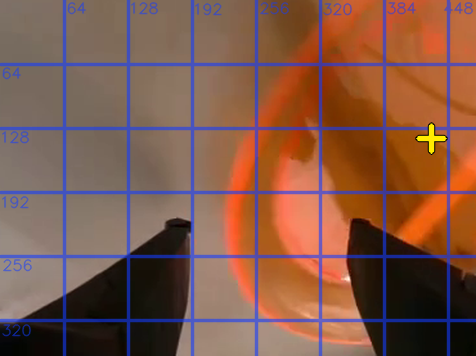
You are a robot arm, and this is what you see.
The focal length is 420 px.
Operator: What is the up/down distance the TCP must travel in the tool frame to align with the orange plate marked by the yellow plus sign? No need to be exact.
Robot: 0.02 m up.
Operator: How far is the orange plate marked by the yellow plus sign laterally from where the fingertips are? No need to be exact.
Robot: 0.05 m right.
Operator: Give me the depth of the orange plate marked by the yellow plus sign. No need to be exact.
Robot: Approximately 0.13 m.
